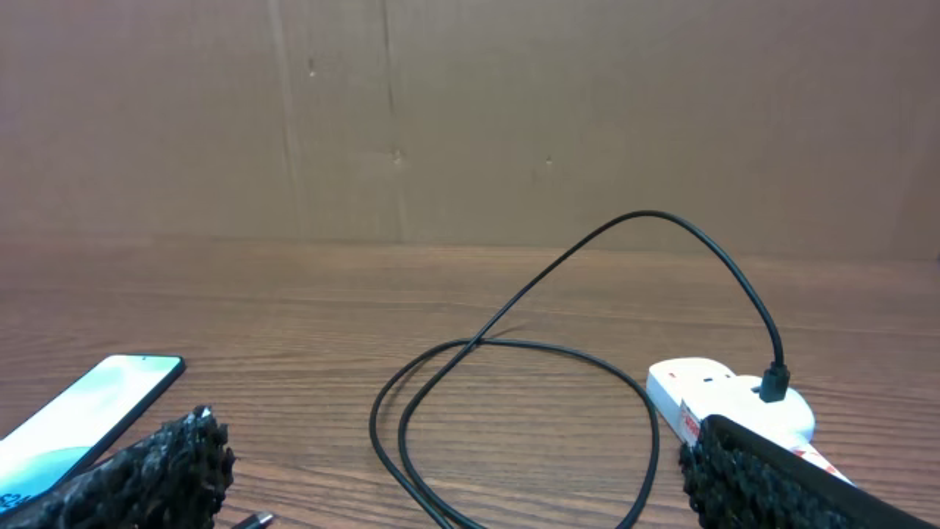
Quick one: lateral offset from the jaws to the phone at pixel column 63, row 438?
284 mm to the left

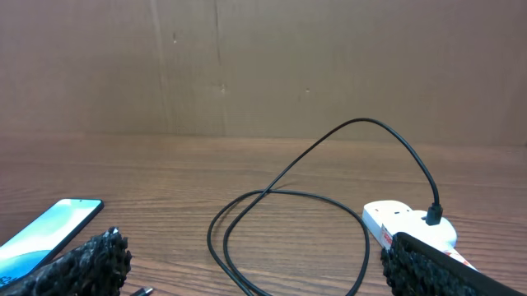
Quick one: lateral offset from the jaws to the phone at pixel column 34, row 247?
284 mm to the left

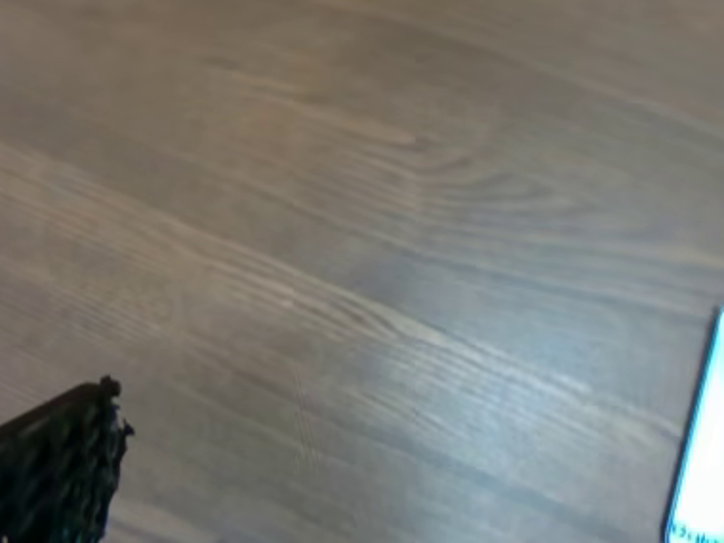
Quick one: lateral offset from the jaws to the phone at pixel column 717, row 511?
184 mm to the right

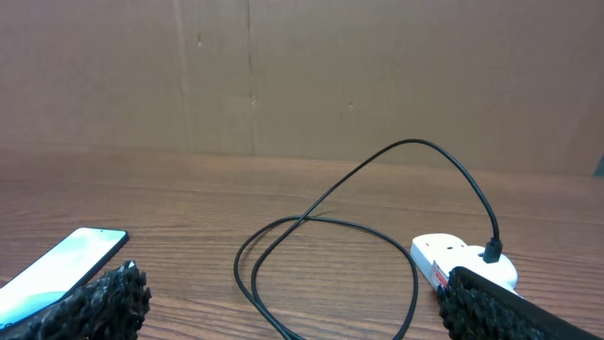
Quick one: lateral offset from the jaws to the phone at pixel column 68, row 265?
263 mm to the left

